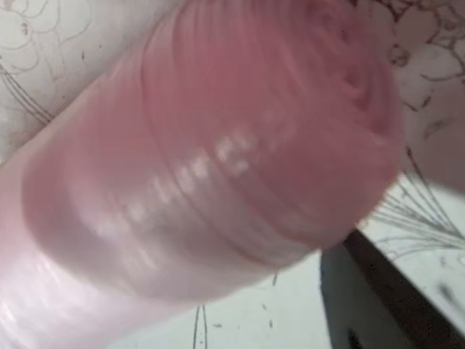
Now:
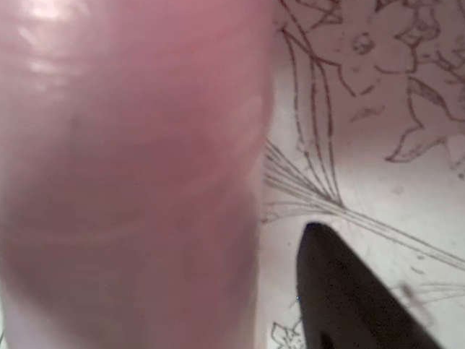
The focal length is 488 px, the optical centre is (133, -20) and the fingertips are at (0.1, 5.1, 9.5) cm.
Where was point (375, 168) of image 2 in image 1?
out of view
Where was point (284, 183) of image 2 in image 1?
[387, 216]
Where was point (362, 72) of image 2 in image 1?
[412, 85]
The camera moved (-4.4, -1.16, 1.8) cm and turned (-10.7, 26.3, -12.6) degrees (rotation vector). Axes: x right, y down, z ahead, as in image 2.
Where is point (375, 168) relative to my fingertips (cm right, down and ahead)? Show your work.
Same point in image 1: out of view, so can't triangulate
Depth by eye: about 10.9 cm
Right of the camera: about 5.4 cm
Down from the camera: about 3.9 cm
Offset = (right, down, depth) - fingertips = (5.4, 3.9, 10.9) - (0.1, 5.1, 9.5) = (5.3, -1.2, 1.4) cm
Between the fingers? no
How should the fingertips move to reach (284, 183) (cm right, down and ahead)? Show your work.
Same point in image 1: (387, 216)
Lens distortion: small
Without the rotation = (387, 216) rotated by (10.7, -26.3, 12.6) degrees = (98, 114)
Disparity in x = 98 - 284 = -186 px
Pixels from centre = 98 - 133 = -35 px
Depth = (focal length * move right - pixels from centre * move ahead) / disparity = (488 * (-4.4) - (-35) * 1.8) / (-186) = (-2147.2 - (-63)) / (-186) = -2084.2 / (-186) = 11.2 cm
Right of the camera: about 3.5 cm
Down from the camera: about 4.4 cm
Offset = (right, down, depth) - fingertips = (3.5, 4.4, 11.2) - (0.1, 5.1, 9.5) = (3.4, -0.7, 1.7) cm
Between the fingers? no
